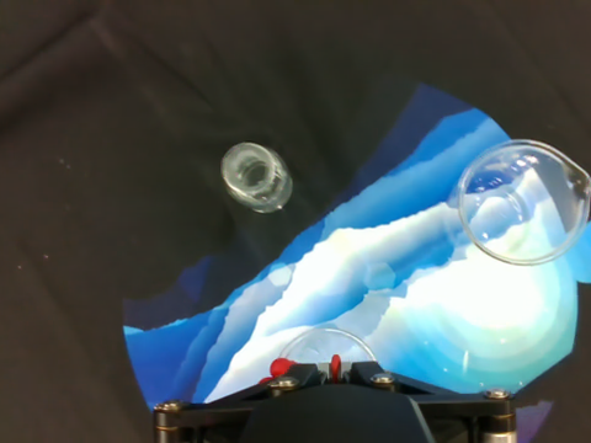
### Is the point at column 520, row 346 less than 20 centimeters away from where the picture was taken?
No.

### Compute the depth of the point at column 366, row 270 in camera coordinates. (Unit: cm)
Approx. 44.9 centimeters.

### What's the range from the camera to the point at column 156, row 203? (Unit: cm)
Approx. 47.3 centimeters.

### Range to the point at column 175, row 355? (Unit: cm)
Approx. 46.1 centimeters.

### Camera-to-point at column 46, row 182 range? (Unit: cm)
Approx. 48.4 centimeters.

